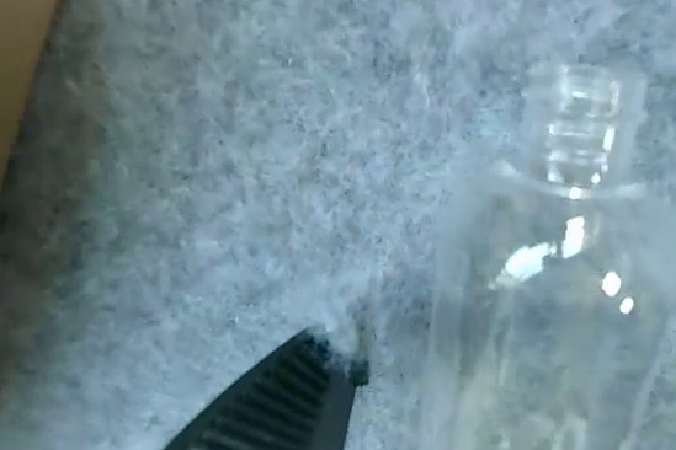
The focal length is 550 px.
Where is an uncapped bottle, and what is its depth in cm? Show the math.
Pixel: (568, 246)
Opposite edges: (435, 289), (668, 315)
Span in the image = sqrt((668 - 435)**2 + (315 - 289)**2) = 234 px
True span ~ 5.3 cm
Depth = focal length * true span / span in the image = 550 * 5.3 / 234 = 12.5 cm
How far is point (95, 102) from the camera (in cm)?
11.3
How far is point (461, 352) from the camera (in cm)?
13.2
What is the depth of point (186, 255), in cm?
12.7
